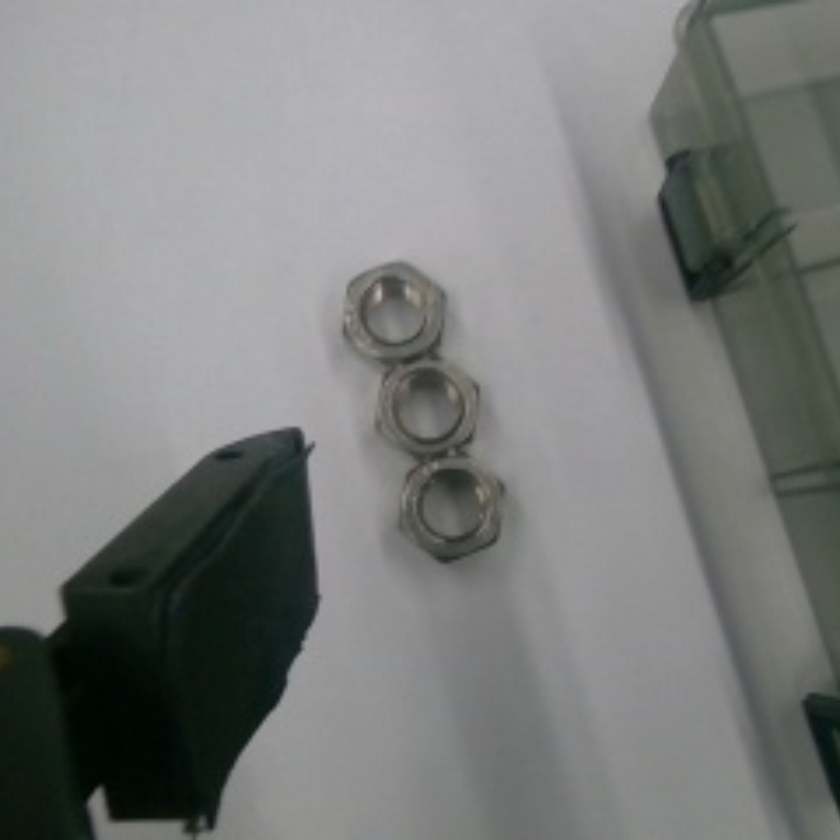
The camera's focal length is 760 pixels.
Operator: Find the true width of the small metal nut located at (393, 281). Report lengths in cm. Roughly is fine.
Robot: Around 2 centimetres.
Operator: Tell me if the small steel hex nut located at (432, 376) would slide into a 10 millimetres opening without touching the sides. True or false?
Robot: False.
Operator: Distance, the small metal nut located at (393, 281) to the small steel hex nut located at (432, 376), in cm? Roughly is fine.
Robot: Around 2 centimetres.
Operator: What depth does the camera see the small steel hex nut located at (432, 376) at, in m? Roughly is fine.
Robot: Around 0.16 metres.
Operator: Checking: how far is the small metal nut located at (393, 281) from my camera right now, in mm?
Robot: Around 164 millimetres.
